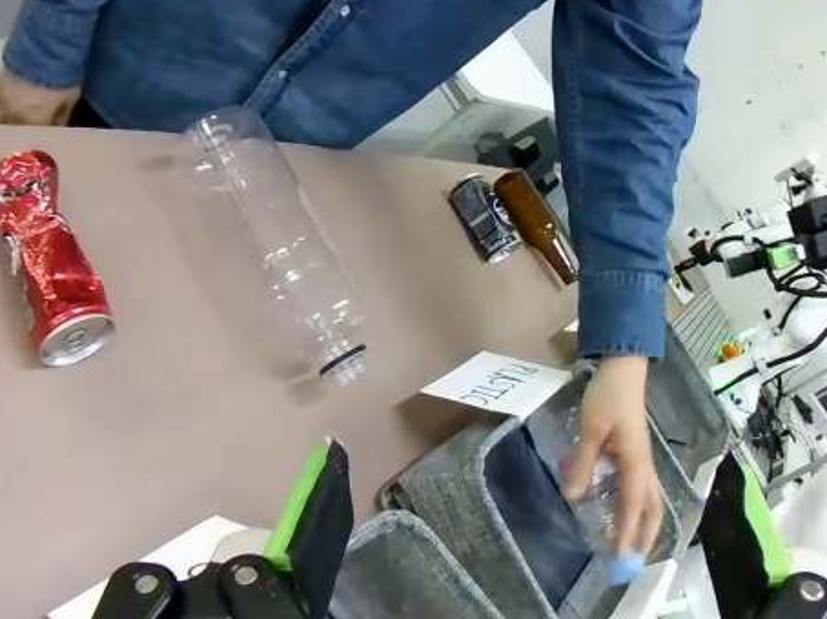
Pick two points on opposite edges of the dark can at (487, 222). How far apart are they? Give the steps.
Physical span ≈ 11.4 cm
Edge pixels: (462, 179), (506, 255)
Span in the image = √((506 - 462)² + (255 - 179)²) = 88 px
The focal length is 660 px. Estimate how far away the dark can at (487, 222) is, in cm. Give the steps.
Distance from the camera = focal length · physical span / span in the image = 660 · 11.4 / 88 = 85.5 cm
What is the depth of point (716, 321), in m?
2.536
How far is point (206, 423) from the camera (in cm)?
41.3
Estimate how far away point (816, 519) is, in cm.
79.2
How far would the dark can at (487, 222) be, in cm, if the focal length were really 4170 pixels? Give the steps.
Distance from the camera = focal length · physical span / span in the image = 4170 · 11.4 / 88 = 540.2 cm
